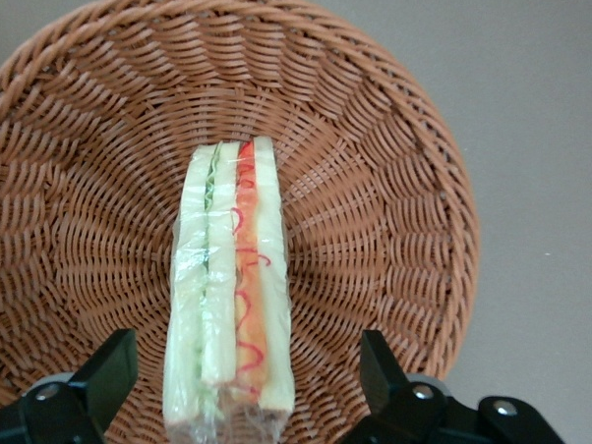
The gripper-frame move from the fingertips to the sandwich at (228,287) is 0.009 m left, 0.022 m up and 0.002 m back.
